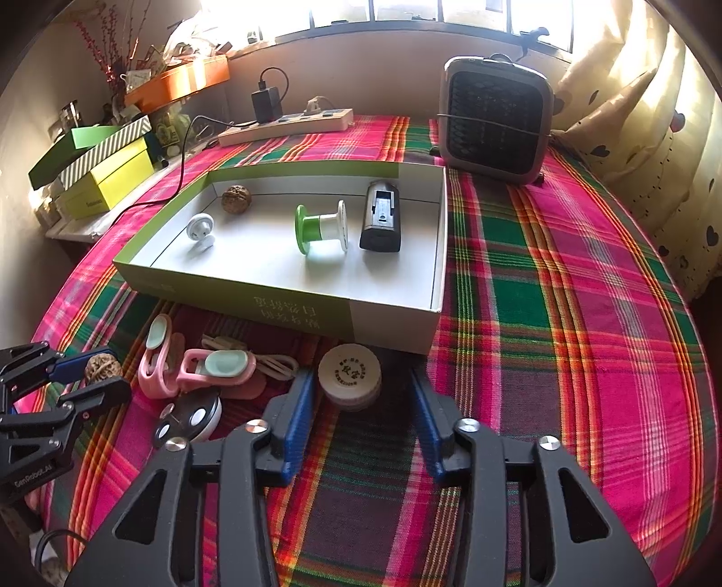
I need to know which is nearer the camera, the point at <399, 118> or the point at <426, 269>. Answer in a sentence.
=> Out of the point at <399, 118> and the point at <426, 269>, closest to the camera is the point at <426, 269>.
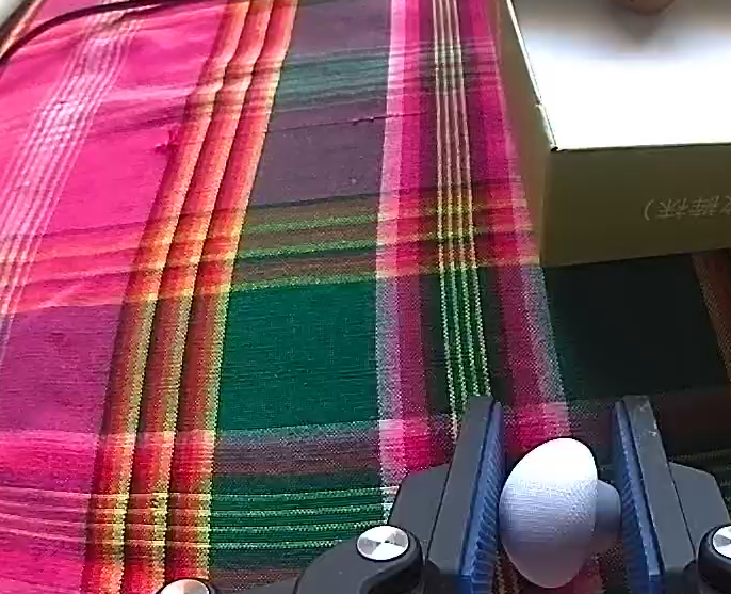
I need to know which is nearer the camera, the point at <189, 515> or the point at <147, 135>. Answer in a sentence.
=> Out of the point at <189, 515> and the point at <147, 135>, closest to the camera is the point at <189, 515>.
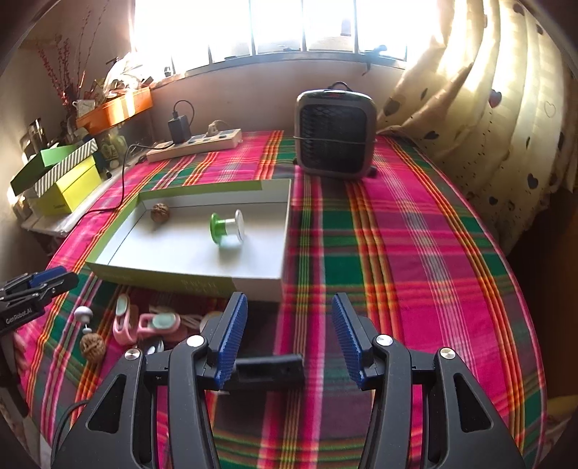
I need to know which is nearer the camera, the point at <205, 166> or the point at <307, 162>. Answer in a sentence.
=> Out of the point at <205, 166> and the point at <307, 162>, closest to the camera is the point at <307, 162>.
